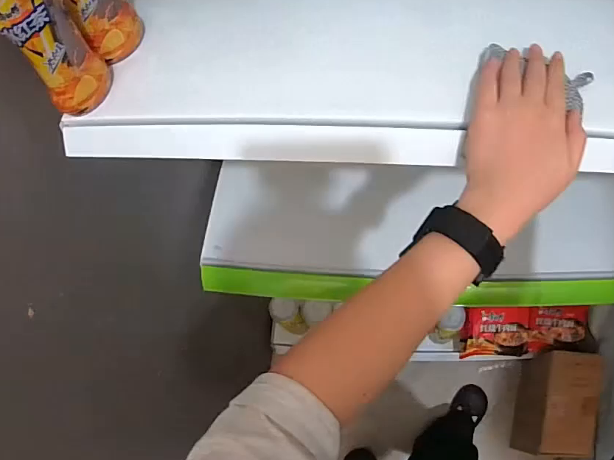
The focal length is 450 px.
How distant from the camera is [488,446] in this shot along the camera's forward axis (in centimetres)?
119.4

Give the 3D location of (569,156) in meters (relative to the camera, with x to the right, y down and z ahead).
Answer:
(0.193, -0.051, 0.292)

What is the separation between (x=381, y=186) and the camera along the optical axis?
784mm

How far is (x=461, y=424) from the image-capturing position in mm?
1248

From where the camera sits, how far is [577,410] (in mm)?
954

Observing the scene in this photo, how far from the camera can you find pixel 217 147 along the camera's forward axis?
0.39 metres

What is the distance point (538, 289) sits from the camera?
27.44 inches

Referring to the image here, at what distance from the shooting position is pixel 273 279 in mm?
787

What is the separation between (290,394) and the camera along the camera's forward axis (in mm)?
276

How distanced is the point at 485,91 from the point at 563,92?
0.07m

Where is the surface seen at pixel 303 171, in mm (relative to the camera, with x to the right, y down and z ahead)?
(-6, -105, 808)

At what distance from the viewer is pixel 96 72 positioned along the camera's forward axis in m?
0.38

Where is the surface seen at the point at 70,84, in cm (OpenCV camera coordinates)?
(-22.4, -12.6, 36.3)

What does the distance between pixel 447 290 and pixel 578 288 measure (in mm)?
535
